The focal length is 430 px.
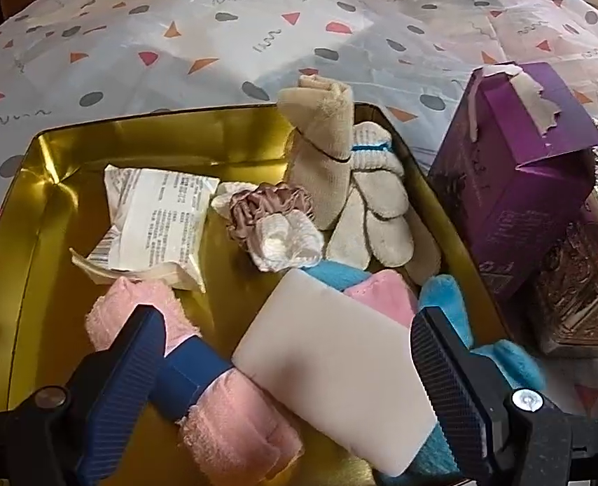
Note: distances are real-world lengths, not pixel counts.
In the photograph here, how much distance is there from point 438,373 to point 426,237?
19.0 cm

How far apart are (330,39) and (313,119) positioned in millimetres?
333

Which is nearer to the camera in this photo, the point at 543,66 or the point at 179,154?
the point at 543,66

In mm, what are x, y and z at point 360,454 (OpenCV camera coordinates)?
(25, 88, 162)

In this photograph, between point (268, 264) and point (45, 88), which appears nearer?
point (268, 264)

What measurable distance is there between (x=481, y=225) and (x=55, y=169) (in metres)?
0.315

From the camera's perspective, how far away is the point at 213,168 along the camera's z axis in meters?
0.341

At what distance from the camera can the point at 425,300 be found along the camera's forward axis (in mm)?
201

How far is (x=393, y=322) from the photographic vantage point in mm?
186

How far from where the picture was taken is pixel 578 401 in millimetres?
233

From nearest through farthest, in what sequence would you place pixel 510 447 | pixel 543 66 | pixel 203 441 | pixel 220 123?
pixel 510 447 → pixel 203 441 → pixel 543 66 → pixel 220 123

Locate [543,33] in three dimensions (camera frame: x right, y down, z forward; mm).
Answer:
(409, -332, 563)

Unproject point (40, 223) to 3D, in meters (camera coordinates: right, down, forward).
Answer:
(-0.195, -0.010, 0.284)

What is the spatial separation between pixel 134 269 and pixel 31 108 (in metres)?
0.292

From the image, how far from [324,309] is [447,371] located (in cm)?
10.9

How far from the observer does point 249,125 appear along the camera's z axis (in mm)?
325

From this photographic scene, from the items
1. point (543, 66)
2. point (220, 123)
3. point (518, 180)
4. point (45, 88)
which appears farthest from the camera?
point (45, 88)

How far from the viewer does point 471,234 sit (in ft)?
0.787

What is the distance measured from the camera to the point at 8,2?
3.017ft

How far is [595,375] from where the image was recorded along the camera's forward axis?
0.246 meters

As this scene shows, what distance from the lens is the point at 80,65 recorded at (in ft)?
1.394

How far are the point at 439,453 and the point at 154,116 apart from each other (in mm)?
290

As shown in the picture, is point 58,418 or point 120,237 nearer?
point 58,418
